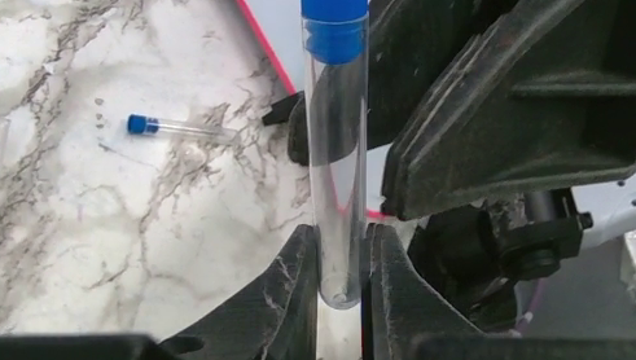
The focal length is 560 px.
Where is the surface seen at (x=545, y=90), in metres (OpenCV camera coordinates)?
(0.050, -0.020, 0.119)

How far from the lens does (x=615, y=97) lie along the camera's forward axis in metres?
0.14

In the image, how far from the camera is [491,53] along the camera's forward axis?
0.360 ft

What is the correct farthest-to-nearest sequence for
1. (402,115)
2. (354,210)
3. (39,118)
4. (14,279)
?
1. (39,118)
2. (14,279)
3. (402,115)
4. (354,210)

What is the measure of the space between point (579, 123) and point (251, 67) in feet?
1.27

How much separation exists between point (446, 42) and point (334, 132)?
5.7cm

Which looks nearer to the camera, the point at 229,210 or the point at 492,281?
the point at 229,210

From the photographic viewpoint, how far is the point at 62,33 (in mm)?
409

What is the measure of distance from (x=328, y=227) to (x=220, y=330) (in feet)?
0.16

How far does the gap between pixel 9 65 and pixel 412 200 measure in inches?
13.97

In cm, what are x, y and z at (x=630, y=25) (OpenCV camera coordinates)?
(7.7, -3.8, 13.0)

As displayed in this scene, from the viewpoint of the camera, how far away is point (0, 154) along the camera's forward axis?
0.35m

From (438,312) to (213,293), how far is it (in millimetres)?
322

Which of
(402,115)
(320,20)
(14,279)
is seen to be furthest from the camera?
(14,279)

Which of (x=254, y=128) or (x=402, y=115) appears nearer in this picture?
(x=402, y=115)

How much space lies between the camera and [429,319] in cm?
8.4

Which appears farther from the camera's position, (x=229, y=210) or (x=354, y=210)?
(x=229, y=210)

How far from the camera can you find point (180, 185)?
0.41m

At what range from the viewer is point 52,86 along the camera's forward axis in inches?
15.29

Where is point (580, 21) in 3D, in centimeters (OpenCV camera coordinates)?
(6.0, -3.6, 12.2)

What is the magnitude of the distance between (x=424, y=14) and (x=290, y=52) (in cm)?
34.9

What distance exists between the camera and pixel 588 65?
13.2cm

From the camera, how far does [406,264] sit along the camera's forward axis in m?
0.11
